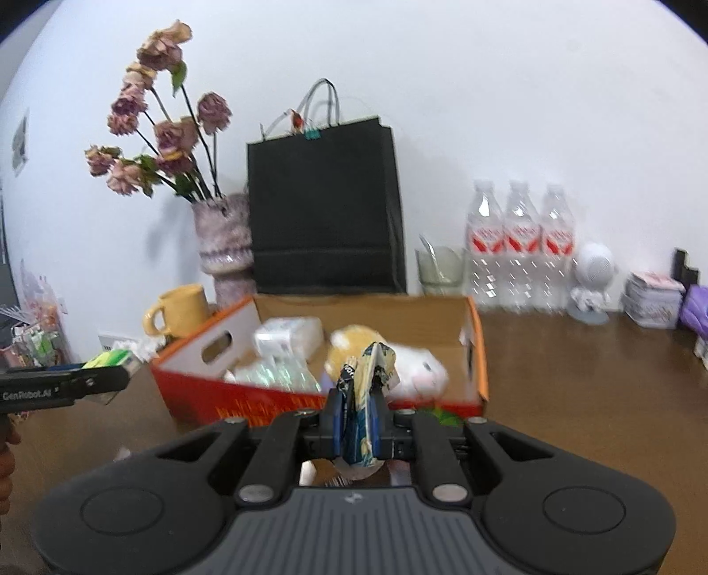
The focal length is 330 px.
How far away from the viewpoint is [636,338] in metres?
0.385

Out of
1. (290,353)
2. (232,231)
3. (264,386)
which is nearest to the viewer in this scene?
(264,386)

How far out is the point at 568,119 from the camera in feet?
1.314

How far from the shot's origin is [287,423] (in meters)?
0.089

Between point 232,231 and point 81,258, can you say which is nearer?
point 232,231

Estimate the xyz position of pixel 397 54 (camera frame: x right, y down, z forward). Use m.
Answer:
(0.076, -0.475, 0.445)

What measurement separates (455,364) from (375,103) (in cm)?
46.3

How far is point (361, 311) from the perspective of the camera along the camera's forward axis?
0.457 meters

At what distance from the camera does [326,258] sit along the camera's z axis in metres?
0.522

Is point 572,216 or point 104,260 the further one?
point 104,260

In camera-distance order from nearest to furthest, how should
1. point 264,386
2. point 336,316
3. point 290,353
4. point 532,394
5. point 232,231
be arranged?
point 264,386
point 532,394
point 290,353
point 336,316
point 232,231

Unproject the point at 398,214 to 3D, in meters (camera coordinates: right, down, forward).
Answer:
(0.073, -0.176, 0.531)

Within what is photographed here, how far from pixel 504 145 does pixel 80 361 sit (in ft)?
6.330

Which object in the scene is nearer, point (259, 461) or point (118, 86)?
point (259, 461)

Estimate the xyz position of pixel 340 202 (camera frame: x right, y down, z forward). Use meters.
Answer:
(-0.021, -0.178, 0.480)

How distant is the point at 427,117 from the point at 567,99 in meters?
0.264

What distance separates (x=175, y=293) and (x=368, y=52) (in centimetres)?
60.1

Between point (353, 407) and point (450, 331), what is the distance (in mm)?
341

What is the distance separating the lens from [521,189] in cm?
45.6

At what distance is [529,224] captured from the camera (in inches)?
18.05

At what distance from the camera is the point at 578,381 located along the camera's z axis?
0.321 m

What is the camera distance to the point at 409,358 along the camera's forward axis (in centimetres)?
30.9

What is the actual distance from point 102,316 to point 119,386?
3.864 feet
